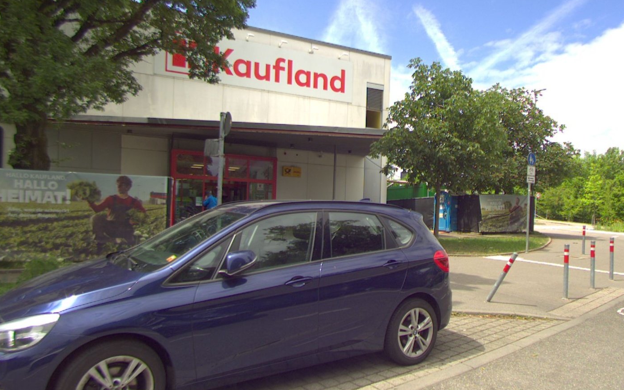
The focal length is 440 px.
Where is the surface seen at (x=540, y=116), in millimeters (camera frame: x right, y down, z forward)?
(11535, -3836, 21796)

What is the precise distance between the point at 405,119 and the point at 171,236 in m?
13.0

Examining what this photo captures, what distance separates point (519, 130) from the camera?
851 inches

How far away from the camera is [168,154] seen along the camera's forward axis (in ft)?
74.1

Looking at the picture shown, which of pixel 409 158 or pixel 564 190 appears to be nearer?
pixel 409 158

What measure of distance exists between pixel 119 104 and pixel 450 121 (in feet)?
50.4

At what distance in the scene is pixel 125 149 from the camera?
870 inches

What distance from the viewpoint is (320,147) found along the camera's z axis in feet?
80.0

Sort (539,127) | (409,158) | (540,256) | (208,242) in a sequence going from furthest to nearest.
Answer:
(539,127)
(409,158)
(540,256)
(208,242)

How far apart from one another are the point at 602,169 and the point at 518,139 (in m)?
39.2

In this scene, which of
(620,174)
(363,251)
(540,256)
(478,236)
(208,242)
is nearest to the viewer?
(208,242)

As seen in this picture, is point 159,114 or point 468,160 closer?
point 468,160

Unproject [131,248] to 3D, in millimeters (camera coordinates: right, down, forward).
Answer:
(-1679, 480, 4304)

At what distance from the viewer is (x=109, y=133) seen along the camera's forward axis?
71.8 ft

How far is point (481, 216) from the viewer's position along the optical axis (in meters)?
21.7

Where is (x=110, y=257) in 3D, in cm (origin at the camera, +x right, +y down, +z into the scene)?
(-184, 55, 424)

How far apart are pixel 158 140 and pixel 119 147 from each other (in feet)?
5.86

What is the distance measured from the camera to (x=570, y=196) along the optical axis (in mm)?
49057

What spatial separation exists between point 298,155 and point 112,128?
9.21 meters

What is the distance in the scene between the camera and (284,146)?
80.7 ft

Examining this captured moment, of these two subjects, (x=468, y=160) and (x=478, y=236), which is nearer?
(x=468, y=160)

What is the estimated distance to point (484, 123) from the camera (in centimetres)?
1632

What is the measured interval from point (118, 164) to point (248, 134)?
645cm
